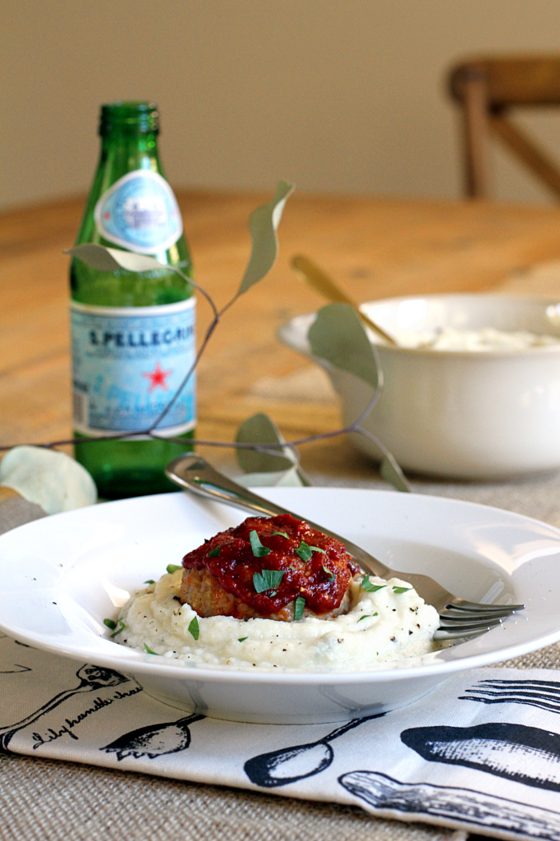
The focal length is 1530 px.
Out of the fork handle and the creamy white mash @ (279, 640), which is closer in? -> Looks like the creamy white mash.
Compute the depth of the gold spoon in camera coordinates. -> Around 0.838 metres.
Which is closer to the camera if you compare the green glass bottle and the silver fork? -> The silver fork is nearer the lens.
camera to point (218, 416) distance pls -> Roughly 0.920 metres from the viewpoint.
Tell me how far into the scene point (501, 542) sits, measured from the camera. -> Roughly 0.642 metres.
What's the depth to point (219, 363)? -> Around 1.045 metres.
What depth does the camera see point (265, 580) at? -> 0.575 metres, roughly.
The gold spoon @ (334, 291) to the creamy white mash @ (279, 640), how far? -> Around 0.317 metres.
